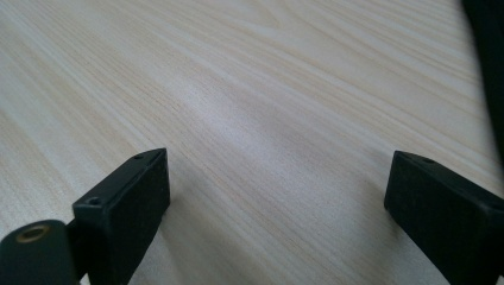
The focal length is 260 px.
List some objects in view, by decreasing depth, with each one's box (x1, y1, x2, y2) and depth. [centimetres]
1. black object: [385, 0, 504, 285], 7.0 cm
2. black object: [0, 148, 170, 285], 6.2 cm

